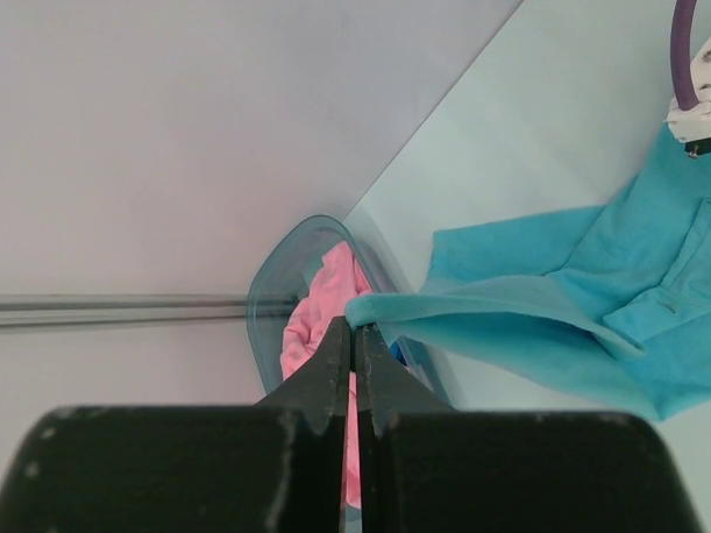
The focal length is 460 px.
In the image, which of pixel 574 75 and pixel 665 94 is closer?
pixel 665 94

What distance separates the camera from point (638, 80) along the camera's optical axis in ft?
1.27

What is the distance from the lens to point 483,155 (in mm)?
490

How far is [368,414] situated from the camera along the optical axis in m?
0.07

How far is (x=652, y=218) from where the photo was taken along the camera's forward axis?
36.7cm

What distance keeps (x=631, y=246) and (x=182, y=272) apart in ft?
1.63

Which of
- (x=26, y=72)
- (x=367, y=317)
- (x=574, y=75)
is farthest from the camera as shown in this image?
(x=574, y=75)

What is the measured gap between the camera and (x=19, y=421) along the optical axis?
435 mm

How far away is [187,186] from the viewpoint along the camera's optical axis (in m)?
0.47

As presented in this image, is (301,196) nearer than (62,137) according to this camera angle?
No

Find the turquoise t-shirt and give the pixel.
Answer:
(564, 305)

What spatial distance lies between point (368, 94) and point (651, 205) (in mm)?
283

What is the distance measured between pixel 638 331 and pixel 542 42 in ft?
0.95

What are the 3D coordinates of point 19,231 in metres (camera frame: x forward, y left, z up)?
(0.420, 0.312, 0.033)

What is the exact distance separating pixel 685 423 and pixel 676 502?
0.42 m

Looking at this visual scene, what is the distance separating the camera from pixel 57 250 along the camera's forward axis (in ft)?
1.50

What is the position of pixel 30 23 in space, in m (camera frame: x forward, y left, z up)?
(0.297, 0.211, 0.158)

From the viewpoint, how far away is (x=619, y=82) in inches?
15.65
